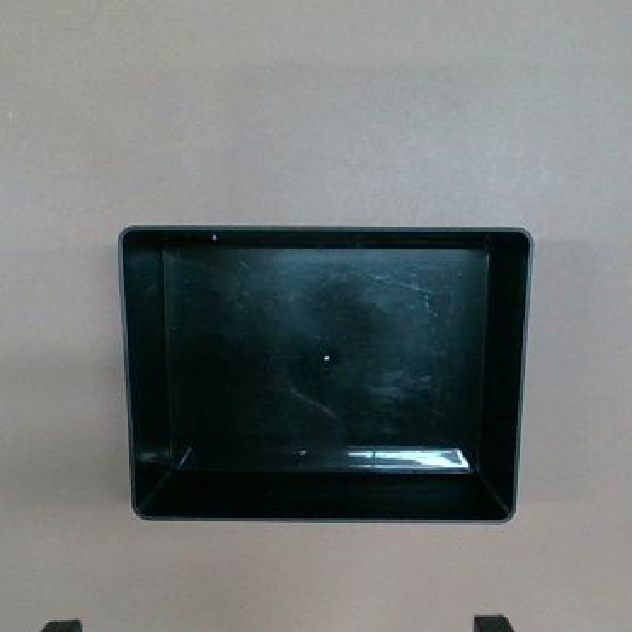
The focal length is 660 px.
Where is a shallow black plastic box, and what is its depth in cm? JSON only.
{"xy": [321, 372], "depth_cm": 63.3}
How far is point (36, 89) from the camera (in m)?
0.59
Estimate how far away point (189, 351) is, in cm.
63.1
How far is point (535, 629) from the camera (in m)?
0.68
